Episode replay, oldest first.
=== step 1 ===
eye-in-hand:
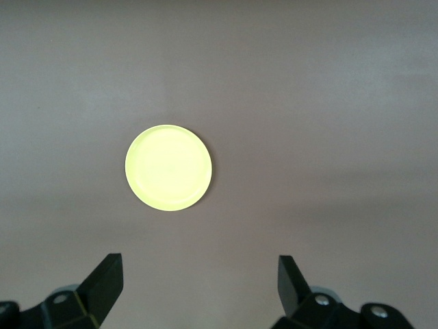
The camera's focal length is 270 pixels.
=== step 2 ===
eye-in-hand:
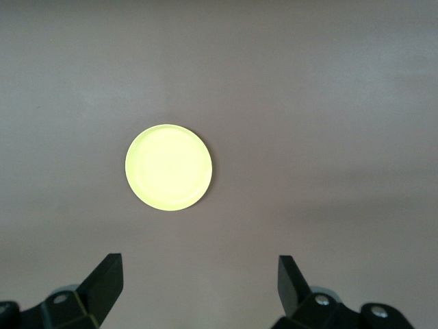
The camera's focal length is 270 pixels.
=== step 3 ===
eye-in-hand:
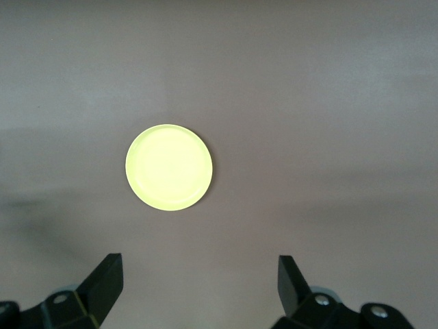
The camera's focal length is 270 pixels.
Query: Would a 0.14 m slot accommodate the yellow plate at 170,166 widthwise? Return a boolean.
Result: false
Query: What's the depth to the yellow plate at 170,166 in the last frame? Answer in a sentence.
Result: The depth at the yellow plate at 170,166 in the last frame is 0.565 m.
